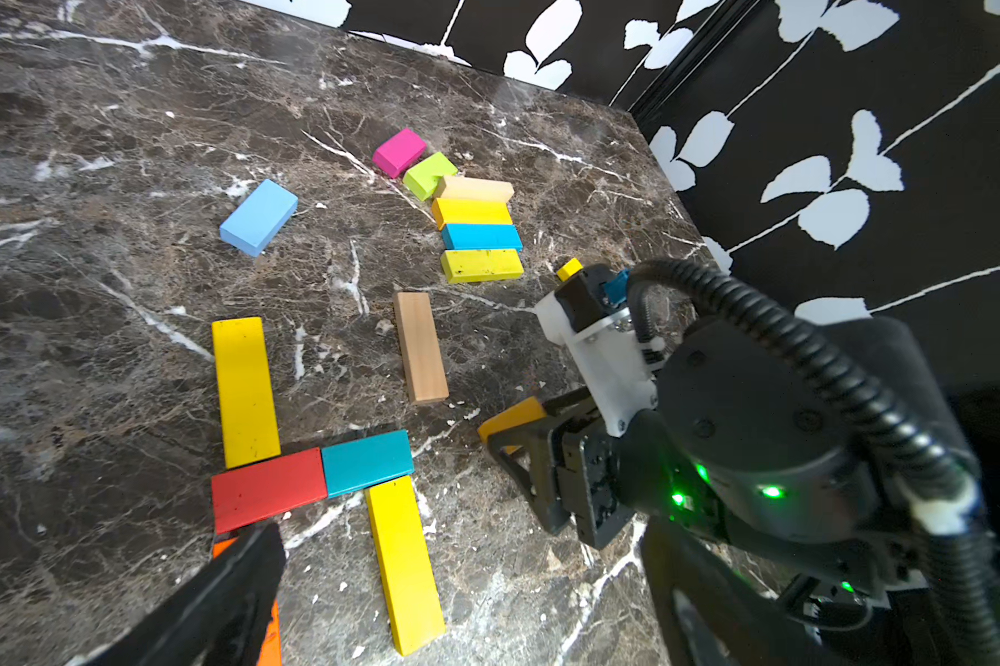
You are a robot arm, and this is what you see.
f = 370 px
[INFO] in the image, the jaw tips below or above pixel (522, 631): Above
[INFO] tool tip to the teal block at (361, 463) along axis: 122 millimeters
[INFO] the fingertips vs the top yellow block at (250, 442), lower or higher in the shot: Lower
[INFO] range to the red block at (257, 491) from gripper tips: 177 millimeters
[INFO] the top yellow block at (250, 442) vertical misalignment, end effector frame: Down: 76 millimeters
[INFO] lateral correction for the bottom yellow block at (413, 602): Left
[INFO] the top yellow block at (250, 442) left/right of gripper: Left
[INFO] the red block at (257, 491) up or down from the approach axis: Down
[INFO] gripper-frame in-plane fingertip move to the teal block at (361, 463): Left: 64 millimeters / down: 104 millimeters
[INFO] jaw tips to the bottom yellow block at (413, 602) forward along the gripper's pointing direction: 72 millimeters
